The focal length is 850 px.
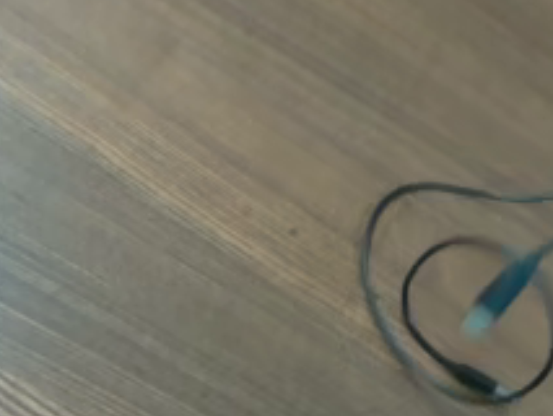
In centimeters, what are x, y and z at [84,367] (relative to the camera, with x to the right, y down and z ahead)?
(-9.2, 7.6, 39.5)

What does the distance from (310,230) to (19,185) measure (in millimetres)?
160

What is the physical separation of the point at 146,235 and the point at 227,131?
8.5 cm

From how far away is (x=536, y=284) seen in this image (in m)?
0.525

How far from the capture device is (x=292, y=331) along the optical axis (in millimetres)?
446

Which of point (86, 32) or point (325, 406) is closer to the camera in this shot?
point (325, 406)

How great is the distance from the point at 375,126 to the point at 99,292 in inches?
8.29

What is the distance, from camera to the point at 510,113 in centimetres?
58.3

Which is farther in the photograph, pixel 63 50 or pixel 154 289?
pixel 63 50

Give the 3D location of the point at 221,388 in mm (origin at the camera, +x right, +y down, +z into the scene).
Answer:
(-28, 91, 417)

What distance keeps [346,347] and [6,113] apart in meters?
0.218

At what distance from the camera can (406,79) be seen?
0.558 metres

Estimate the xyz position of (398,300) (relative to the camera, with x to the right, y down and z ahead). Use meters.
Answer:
(0.069, 0.053, 0.481)

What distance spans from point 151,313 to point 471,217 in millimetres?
219

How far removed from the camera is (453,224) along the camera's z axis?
20.51 inches

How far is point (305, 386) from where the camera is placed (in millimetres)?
436

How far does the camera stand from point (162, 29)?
0.500m

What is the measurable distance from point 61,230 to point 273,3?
0.703ft

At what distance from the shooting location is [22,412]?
375 millimetres

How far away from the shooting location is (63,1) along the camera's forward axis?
48.2cm
